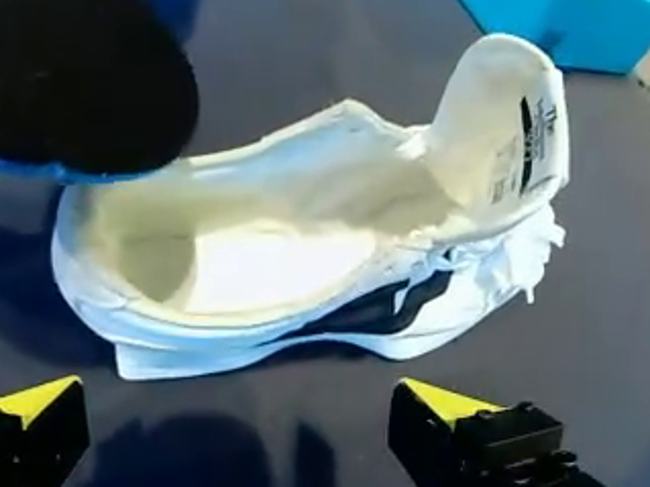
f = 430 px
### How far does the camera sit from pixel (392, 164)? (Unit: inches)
around 7.4 in

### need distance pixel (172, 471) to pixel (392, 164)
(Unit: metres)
around 0.189 m

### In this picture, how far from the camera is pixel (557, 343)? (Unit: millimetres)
around 286 mm

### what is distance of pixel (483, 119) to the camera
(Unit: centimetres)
around 15.5 cm

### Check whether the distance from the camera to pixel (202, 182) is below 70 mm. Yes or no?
no

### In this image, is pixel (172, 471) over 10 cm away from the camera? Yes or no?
yes

